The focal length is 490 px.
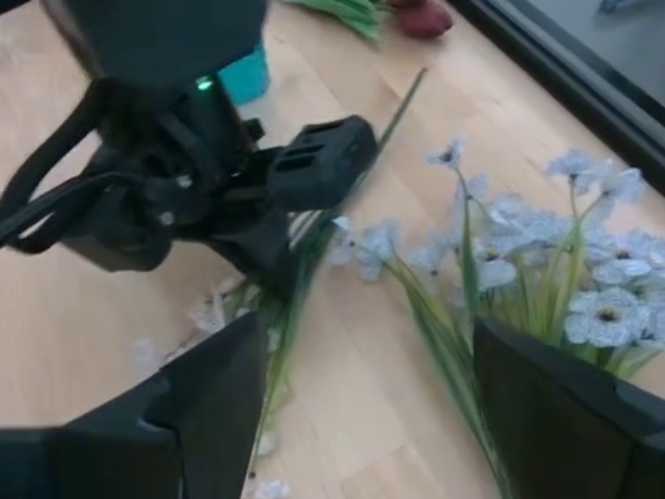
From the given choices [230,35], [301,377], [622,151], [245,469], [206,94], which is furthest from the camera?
[622,151]

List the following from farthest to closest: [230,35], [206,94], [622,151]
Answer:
[622,151] > [206,94] > [230,35]

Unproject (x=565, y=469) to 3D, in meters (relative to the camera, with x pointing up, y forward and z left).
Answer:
(-0.033, 0.072, -0.035)

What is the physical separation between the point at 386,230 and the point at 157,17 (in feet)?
0.705

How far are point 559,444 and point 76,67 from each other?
1.589 ft

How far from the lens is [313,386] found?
28.4cm

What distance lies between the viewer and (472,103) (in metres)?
0.399

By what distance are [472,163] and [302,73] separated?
0.169 metres

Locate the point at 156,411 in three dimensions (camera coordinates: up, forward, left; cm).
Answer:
(-2.1, 6.1, 2.2)

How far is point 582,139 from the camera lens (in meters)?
0.379

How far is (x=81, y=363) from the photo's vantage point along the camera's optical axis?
0.959 feet

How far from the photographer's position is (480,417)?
26.8 centimetres

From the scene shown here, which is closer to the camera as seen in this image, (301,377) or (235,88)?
(301,377)

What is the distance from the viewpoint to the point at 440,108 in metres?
0.397

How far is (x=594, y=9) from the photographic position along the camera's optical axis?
1843mm

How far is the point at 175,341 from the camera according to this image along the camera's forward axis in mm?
299

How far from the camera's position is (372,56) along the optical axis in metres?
0.431

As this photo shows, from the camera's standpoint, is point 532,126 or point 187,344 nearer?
point 187,344

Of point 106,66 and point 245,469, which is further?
point 106,66

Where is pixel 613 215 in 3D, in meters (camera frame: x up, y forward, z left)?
(0.024, 0.343, -0.200)

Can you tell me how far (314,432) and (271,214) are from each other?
0.421 feet

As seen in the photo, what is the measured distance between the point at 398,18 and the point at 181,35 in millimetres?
345

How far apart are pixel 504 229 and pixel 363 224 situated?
9.6 cm
